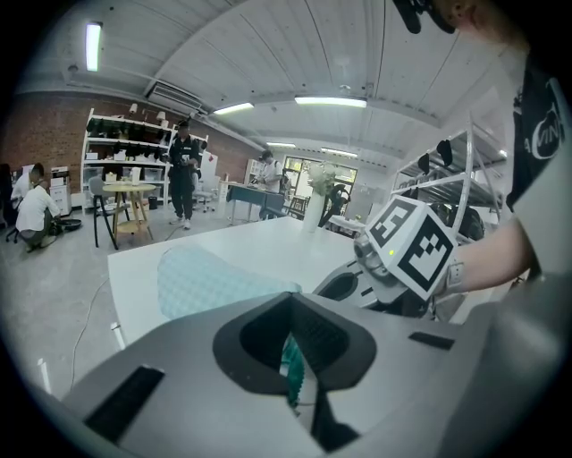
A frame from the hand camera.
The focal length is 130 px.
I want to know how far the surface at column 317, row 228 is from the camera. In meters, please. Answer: Around 0.719 m.
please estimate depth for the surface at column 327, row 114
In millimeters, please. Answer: That's 2530 mm.
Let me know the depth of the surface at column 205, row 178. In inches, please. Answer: Approximately 136.9 in.
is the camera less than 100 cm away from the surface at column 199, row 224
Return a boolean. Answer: false
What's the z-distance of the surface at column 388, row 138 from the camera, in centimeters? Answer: 261.7 cm or so.
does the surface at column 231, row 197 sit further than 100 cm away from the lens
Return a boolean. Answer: true
